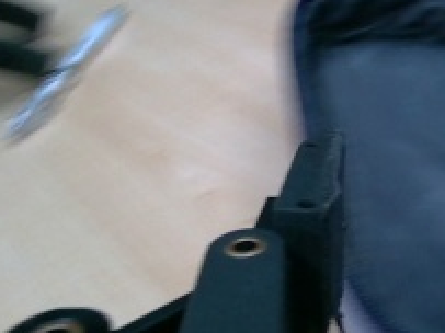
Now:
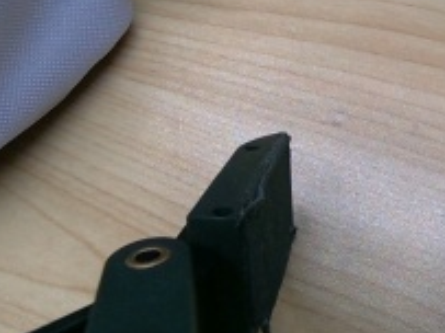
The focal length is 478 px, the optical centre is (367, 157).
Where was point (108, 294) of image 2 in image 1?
on the gripper
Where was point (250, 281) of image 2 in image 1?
on the gripper
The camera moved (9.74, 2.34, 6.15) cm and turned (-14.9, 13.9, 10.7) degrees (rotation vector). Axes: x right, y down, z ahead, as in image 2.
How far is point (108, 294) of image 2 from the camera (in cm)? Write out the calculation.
Match in image 1: it moves with the camera, so can't triangulate
Estimated depth ≈ 5.7 cm
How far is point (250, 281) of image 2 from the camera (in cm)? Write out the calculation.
Match in image 1: it moves with the camera, so can't triangulate
Estimated depth ≈ 6.8 cm
